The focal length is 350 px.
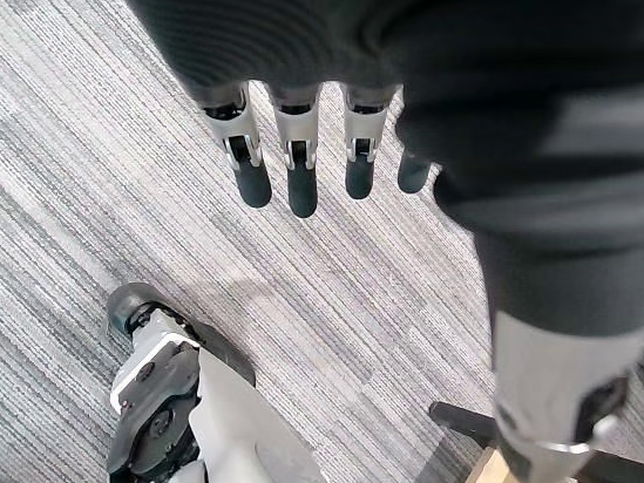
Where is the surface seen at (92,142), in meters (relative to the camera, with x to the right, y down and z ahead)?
(-0.287, -0.123, 0.449)

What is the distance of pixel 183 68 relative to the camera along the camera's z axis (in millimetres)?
79

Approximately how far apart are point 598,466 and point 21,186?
0.65m

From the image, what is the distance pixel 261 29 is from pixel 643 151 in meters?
0.06

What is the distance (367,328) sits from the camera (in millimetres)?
504

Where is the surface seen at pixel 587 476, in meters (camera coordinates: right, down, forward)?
(0.219, 0.194, 0.285)

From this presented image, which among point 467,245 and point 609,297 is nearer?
point 609,297

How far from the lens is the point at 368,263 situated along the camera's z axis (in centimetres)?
52.3

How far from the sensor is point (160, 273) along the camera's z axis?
0.44m

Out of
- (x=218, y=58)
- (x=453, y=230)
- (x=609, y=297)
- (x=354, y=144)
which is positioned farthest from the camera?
(x=453, y=230)

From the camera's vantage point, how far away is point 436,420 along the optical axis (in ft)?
1.64

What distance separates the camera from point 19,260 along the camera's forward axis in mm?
408

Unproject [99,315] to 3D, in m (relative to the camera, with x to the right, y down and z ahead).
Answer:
(-0.268, 0.090, 0.420)

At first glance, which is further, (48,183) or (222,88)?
(48,183)

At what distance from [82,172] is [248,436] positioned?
17.17 inches

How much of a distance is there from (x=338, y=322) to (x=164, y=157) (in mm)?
321

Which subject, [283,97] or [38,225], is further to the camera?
[38,225]

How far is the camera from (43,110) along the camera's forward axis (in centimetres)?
43.8

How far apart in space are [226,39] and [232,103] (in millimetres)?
44

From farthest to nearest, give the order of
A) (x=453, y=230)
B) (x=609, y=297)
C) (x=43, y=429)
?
(x=453, y=230)
(x=43, y=429)
(x=609, y=297)

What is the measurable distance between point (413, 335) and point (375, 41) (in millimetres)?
512

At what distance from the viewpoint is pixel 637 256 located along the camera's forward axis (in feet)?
0.16

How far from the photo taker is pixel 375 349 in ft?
1.65
